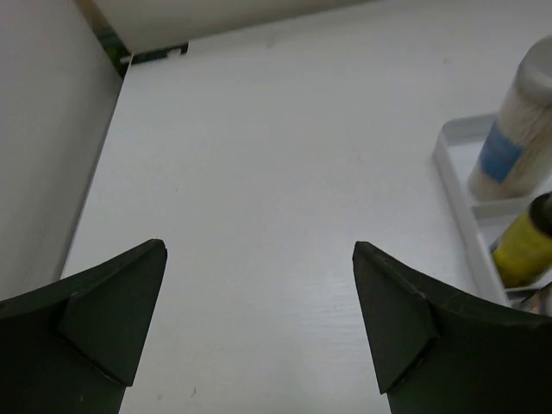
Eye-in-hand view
**Pixel (66, 197) vs pixel (422, 361): is the first one nearer the camera? (yes/no)**
No

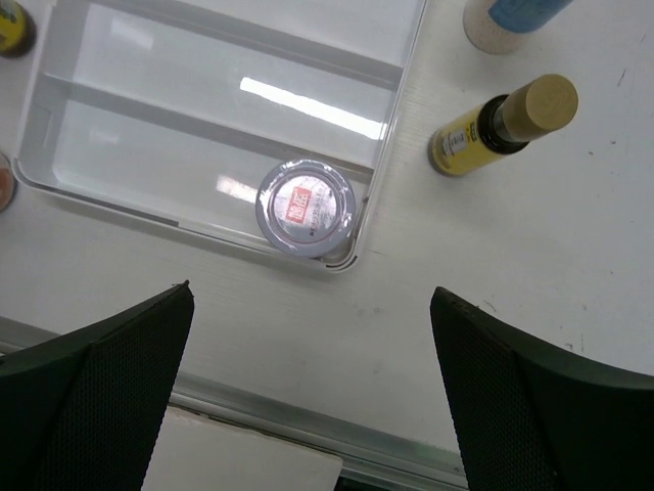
**Pixel (120, 396) vs pixel (53, 161): is the first one nearer the camera? (yes/no)**
Yes

